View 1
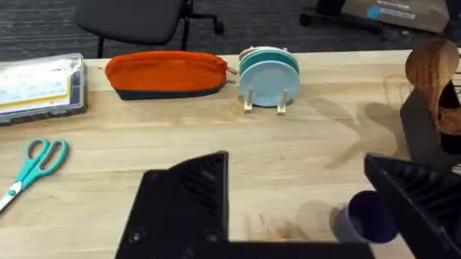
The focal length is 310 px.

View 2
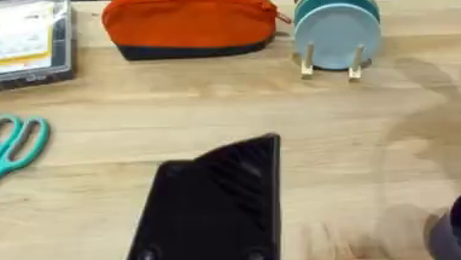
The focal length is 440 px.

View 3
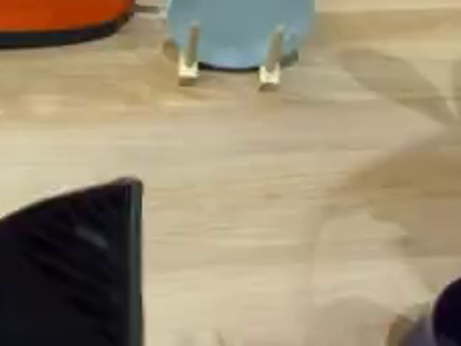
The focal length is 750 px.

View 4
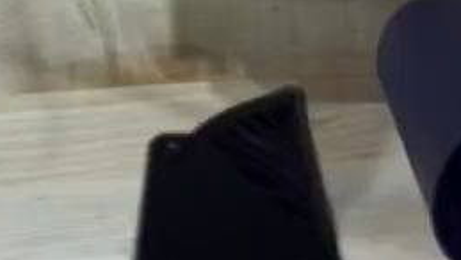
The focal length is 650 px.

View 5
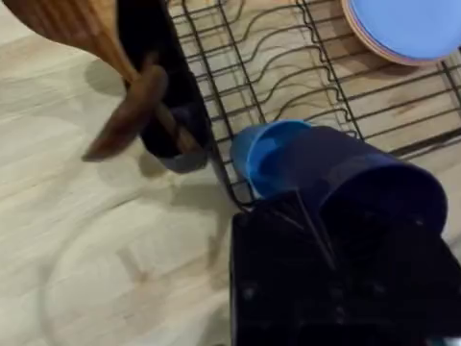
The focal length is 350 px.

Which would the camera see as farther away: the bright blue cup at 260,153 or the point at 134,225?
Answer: the point at 134,225
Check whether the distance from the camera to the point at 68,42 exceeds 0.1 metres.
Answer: yes
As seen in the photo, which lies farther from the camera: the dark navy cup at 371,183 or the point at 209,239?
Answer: the point at 209,239
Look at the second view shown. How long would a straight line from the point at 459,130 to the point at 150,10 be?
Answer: 0.445 metres
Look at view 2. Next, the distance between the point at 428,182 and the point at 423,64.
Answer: 0.178 metres
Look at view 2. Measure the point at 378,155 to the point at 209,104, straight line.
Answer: 0.239 metres
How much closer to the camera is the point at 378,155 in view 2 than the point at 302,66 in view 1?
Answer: 0.126 metres
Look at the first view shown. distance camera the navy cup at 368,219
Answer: 0.502 metres
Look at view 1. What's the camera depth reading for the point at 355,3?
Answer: 1.887 metres
